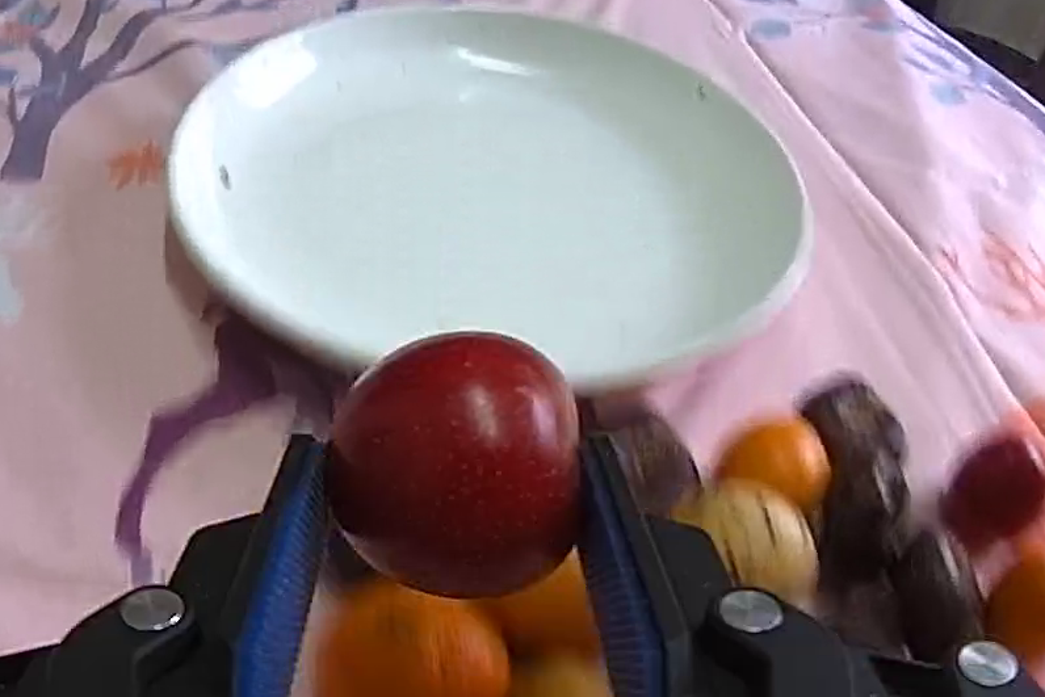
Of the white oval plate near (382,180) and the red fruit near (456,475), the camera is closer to the red fruit.
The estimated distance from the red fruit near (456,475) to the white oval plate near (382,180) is 25 centimetres.
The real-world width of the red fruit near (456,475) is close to 4 centimetres.
